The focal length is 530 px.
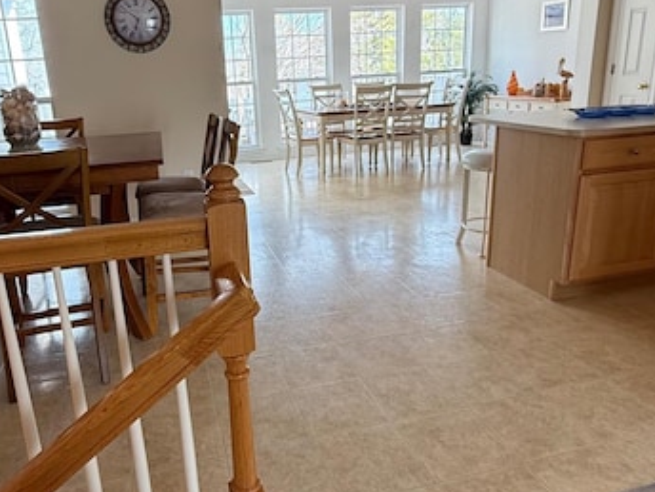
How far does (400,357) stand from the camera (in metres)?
2.33

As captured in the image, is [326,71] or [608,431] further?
[326,71]

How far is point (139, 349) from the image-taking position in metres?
2.38

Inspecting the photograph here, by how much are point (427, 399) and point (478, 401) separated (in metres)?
0.18

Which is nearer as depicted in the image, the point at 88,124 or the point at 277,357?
the point at 277,357

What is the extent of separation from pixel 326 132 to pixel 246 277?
194 inches

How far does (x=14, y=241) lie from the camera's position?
0.88 m

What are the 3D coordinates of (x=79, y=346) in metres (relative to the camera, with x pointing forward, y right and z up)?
(2.44, -1.18, -0.47)

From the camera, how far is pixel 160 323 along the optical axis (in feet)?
9.20

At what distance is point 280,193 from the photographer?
5128 mm

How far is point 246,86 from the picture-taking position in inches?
266

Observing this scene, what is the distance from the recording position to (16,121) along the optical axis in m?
2.40

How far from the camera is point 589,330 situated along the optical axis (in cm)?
257

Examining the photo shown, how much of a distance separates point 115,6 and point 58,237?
11.5 feet

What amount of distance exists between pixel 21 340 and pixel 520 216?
2577 millimetres

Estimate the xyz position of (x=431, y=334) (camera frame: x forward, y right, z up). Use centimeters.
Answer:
(251, 46, -39)

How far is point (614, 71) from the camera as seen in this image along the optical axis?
5122 millimetres

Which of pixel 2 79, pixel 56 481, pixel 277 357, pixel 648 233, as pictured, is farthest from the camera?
pixel 2 79

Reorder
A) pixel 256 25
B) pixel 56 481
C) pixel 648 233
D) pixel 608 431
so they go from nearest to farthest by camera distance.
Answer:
1. pixel 56 481
2. pixel 608 431
3. pixel 648 233
4. pixel 256 25

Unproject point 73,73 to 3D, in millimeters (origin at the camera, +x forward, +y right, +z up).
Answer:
(3766, -1929, 1305)

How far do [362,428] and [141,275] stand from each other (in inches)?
60.3

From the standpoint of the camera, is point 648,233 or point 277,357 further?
point 648,233

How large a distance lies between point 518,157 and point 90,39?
3.09m
